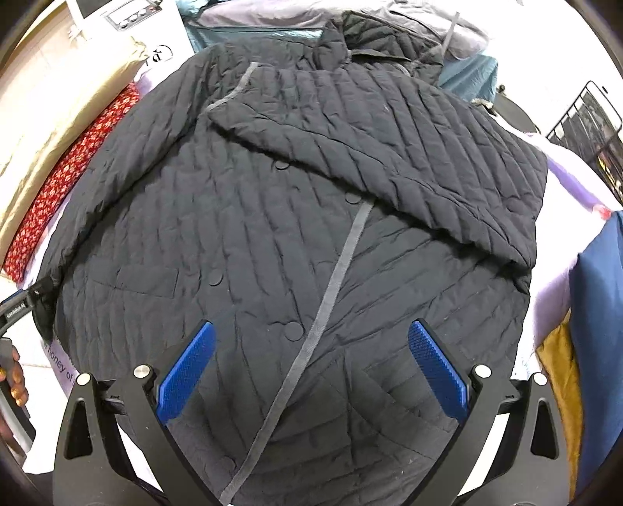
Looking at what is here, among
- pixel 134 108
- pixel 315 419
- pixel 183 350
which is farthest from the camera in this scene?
pixel 134 108

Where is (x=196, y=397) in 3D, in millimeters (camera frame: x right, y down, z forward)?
(-96, 121, 154)

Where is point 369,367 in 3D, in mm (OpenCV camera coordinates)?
(44, 88, 163)

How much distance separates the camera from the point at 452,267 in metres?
0.191

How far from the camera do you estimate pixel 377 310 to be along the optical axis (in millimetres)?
181

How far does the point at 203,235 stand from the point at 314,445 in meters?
0.209

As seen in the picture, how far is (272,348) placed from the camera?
0.172 metres

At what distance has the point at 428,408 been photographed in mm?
148

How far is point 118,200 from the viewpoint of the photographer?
23.0 centimetres

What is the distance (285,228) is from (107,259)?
0.222 meters

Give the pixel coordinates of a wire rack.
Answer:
(584, 120)

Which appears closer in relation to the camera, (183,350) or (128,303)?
(183,350)

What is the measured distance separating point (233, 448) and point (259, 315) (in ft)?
0.398

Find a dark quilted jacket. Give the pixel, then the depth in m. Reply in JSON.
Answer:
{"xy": [272, 233], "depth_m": 0.206}

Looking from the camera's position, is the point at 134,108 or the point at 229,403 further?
the point at 134,108

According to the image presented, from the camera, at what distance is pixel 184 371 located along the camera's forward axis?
7.3 centimetres

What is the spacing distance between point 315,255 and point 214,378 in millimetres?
134

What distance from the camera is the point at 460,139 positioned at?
0.677 feet

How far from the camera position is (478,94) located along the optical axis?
553mm
